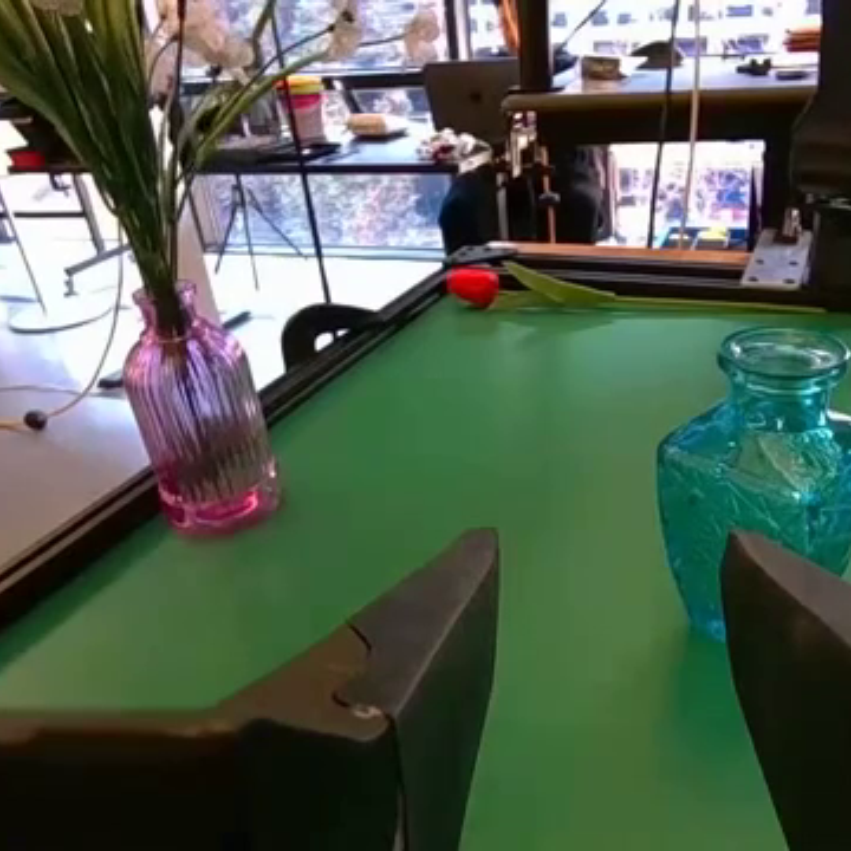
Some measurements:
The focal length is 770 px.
Query: State the distance between the gripper fingertips and the vase at (769, 464).
Result: Approximately 7.0 inches.
